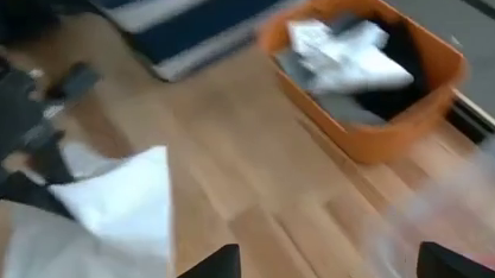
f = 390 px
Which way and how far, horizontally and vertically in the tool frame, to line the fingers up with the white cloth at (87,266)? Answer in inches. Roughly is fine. It's 8 inches to the left and 5 inches down in the gripper's frame.
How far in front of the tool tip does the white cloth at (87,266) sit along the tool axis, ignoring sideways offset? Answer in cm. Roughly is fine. It's 22 centimeters.
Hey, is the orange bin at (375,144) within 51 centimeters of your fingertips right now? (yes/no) Yes
